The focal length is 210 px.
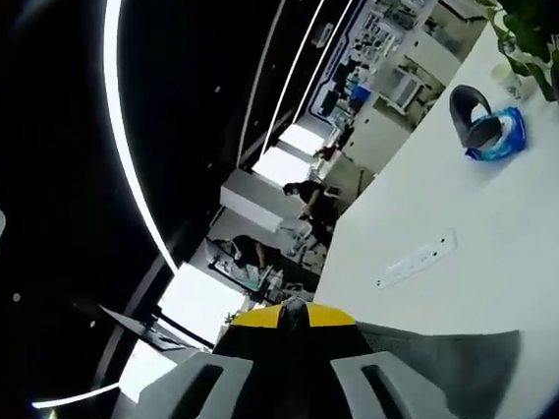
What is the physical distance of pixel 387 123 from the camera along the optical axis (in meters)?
2.051

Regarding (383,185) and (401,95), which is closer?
(383,185)

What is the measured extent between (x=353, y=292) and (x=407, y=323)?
0.974 feet

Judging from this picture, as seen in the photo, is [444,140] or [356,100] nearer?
[444,140]

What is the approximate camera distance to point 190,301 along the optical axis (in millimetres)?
3966

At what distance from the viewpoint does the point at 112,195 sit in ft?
6.441

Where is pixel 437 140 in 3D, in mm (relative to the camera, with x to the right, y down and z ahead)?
(499, -223, 492)

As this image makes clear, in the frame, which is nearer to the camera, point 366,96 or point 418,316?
point 418,316

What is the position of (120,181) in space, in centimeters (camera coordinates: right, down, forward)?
(-196.5, -34.5, 199.1)

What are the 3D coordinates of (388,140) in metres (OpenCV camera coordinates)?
(1.313, -0.846, 2.172)

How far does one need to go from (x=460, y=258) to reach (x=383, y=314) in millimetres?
227

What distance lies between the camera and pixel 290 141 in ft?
18.673

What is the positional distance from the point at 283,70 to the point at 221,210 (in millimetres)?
3738

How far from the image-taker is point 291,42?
3425mm

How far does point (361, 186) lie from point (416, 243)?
298.6cm

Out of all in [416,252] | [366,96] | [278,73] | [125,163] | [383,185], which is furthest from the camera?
[278,73]

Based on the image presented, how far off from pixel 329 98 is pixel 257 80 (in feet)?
7.897

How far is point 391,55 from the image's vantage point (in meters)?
1.746

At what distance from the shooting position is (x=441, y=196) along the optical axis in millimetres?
396

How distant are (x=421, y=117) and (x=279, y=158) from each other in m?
4.011

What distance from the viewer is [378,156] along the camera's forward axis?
2384 mm

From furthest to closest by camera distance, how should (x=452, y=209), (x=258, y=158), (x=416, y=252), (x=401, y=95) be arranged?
(x=258, y=158) > (x=401, y=95) > (x=416, y=252) > (x=452, y=209)

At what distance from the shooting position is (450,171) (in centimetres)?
38.9
